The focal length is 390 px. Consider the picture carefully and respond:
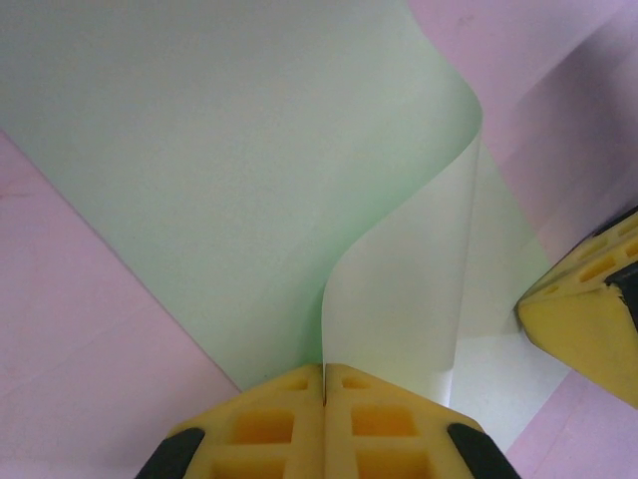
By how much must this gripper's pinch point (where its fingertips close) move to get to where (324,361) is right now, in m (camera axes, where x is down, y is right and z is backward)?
(-0.003, 0.000, -0.009)

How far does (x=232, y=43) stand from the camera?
9.3cm

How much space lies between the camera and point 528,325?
4.93 inches

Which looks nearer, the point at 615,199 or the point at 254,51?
the point at 254,51

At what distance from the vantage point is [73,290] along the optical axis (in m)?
0.083

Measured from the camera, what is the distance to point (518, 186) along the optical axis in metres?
0.128

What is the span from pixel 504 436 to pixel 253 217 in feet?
0.368

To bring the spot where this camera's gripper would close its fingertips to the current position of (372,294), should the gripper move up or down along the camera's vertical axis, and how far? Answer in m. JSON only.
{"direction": "up", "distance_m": 0.020}

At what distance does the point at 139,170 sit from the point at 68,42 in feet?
0.095

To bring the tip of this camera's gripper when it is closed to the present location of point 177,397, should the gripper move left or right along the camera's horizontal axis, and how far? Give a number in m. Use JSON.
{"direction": "left", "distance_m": 0.035}

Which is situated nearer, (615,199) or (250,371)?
(250,371)

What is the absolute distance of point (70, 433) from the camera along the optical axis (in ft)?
0.277

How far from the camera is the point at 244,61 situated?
3.71 inches

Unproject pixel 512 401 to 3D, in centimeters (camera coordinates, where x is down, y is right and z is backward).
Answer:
(5.5, 6.6, -13.2)

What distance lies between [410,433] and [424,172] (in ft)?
0.237

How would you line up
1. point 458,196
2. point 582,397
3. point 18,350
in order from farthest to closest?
1. point 582,397
2. point 458,196
3. point 18,350

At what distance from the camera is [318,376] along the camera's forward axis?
0.273 feet

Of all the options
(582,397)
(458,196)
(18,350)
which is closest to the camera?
(18,350)

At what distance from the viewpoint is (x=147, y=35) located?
0.283 feet

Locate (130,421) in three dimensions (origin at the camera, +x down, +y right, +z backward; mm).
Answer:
(42, -43, -89)

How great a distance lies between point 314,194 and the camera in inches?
4.03

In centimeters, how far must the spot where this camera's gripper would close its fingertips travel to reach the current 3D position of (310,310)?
1.9

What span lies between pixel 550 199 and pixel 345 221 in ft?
0.257

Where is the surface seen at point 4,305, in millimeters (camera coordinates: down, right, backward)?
(14, -64, -79)

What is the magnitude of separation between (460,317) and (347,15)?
93 millimetres

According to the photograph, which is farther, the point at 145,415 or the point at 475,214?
the point at 475,214

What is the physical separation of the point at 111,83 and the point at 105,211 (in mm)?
28
